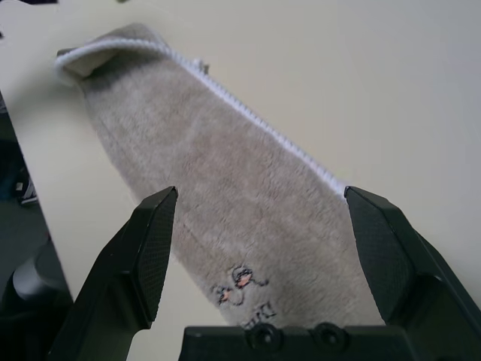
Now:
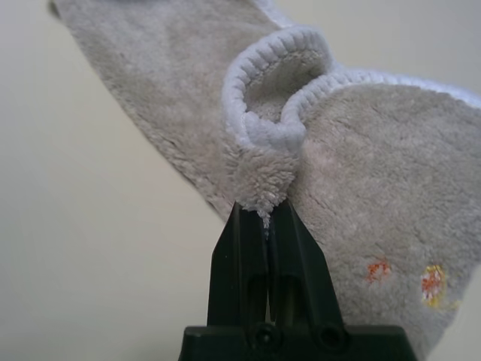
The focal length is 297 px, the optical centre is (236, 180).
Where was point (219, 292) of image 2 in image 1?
on the gripper
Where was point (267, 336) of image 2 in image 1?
on the gripper
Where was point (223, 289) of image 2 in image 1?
on the gripper
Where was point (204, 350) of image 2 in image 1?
on the gripper
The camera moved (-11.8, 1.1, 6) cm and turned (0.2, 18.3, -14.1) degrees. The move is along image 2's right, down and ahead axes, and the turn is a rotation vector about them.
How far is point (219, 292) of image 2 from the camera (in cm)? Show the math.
Same point in image 1: it moves with the camera, so can't triangulate
Depth by eye ≈ 7.8 cm
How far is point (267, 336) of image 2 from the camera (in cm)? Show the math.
Same point in image 1: it moves with the camera, so can't triangulate
Depth by eye ≈ 6.2 cm
